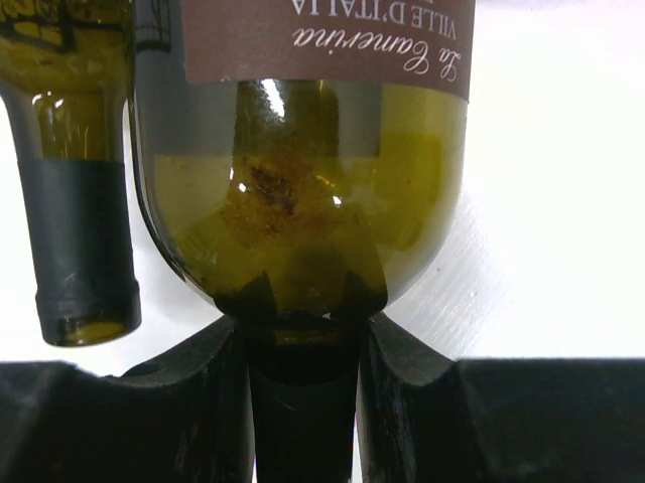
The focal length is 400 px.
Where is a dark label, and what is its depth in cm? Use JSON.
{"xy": [408, 42], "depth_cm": 7.2}
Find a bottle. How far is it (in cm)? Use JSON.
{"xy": [63, 47], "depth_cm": 10.5}
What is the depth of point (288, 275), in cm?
7.9
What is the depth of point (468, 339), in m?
0.158
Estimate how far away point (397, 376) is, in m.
0.069
